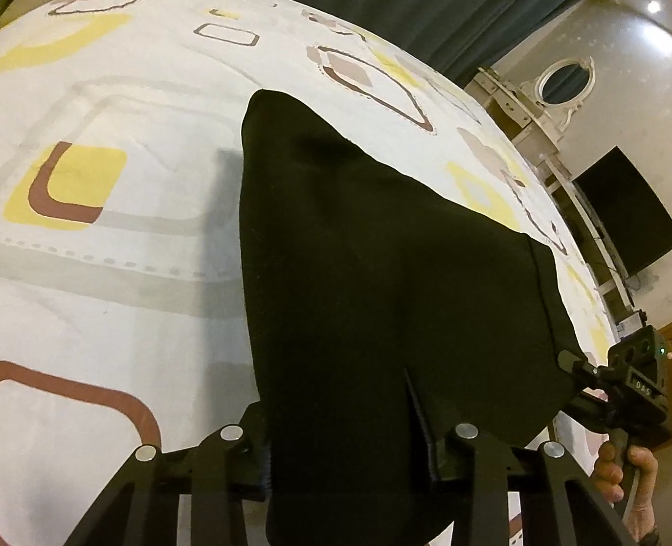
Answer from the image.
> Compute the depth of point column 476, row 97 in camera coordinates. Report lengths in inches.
Estimated at 91.3 inches.
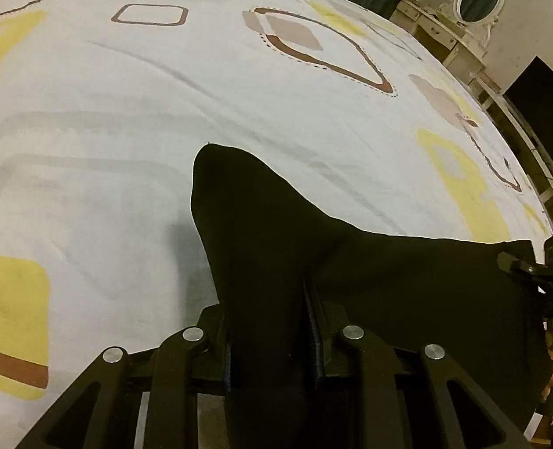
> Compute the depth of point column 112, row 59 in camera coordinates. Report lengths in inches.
Estimated at 7.8 inches.
